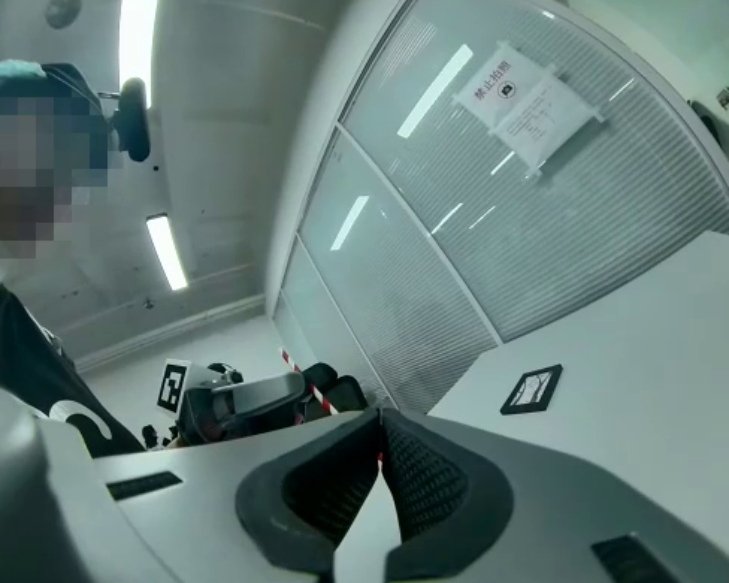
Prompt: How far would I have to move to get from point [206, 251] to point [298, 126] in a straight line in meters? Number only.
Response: 2.50

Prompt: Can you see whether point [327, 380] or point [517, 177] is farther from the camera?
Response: point [327, 380]

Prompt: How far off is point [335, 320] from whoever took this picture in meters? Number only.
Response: 2.07

